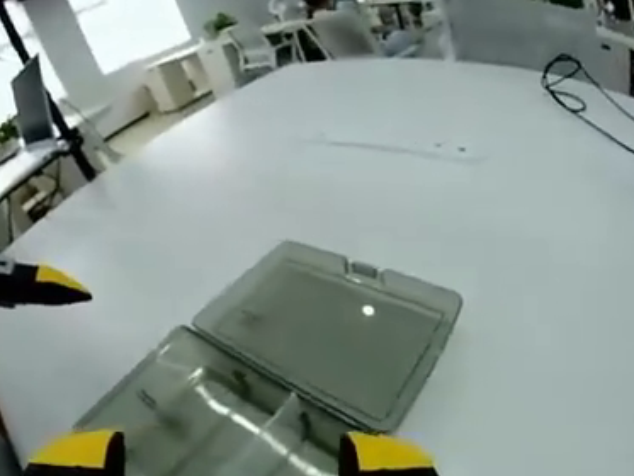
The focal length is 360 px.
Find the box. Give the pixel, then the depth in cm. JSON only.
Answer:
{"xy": [367, 328], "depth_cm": 23.8}

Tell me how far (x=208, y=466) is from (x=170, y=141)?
0.732 meters

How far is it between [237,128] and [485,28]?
848mm

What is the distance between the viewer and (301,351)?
22.9cm

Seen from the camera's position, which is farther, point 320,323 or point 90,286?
point 90,286

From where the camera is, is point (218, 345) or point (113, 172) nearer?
point (218, 345)

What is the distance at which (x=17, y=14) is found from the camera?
2.773 meters

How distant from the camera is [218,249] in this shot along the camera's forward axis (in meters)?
0.383

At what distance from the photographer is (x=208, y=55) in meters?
3.486

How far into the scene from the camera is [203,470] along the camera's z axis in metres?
0.188

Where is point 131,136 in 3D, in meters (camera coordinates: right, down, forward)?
(-2.254, -1.343, 3.986)

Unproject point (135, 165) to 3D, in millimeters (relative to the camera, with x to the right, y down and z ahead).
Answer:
(-381, -165, 692)

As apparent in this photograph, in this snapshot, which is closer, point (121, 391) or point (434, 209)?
point (121, 391)

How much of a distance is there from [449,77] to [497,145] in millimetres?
390

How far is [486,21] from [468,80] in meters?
0.397

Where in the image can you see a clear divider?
[257,430]

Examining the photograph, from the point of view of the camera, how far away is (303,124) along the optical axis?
642mm

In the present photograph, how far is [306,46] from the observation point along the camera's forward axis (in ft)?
10.556

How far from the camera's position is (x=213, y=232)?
412mm
